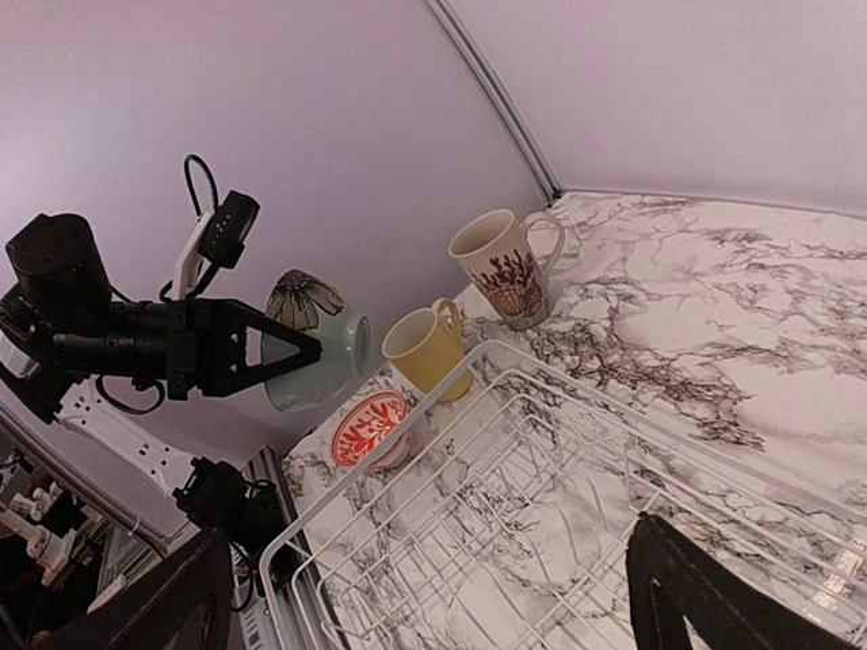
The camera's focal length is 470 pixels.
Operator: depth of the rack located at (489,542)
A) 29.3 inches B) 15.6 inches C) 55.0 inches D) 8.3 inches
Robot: B
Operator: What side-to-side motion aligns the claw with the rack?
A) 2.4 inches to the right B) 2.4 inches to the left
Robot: A
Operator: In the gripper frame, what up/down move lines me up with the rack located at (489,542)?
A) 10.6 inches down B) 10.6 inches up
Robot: A
